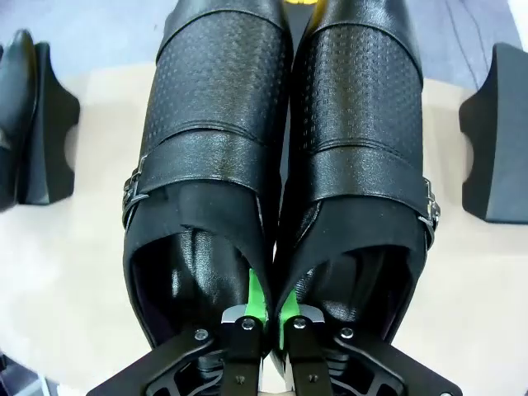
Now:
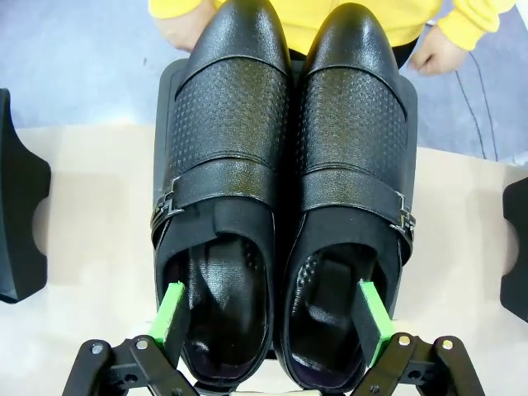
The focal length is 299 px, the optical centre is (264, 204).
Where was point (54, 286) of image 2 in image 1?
[78, 196]
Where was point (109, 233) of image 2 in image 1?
[126, 146]
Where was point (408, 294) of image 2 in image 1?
hidden
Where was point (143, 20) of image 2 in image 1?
out of view
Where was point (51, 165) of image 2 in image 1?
[80, 100]
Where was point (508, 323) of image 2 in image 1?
[475, 231]
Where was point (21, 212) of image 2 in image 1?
[56, 135]
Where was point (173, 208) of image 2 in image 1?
moved
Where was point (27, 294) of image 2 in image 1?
[57, 199]
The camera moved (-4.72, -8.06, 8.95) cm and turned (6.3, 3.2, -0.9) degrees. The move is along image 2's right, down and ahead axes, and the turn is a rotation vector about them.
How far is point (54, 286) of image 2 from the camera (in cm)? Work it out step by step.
In image 1: (78, 196)
Lens distortion: too large to triangulate
Depth by eye ≈ 31.8 cm
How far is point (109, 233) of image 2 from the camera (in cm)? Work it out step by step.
In image 1: (126, 146)
Lens distortion: too large to triangulate
Depth by eye ≈ 32.4 cm
